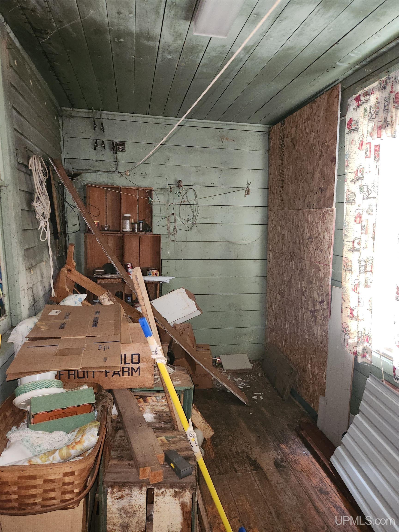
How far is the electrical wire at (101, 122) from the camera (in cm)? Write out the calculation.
Endpoints: (99, 108), (103, 132)
True span: about 22.4 cm
Span in the image = sqrt((103 - 99)^2 + (132 - 108)^2) = 24 px
Focal length: about 350 px
Distance = focal length * true span / span in the image = 350 * 22.4 / 24 = 326.7 cm
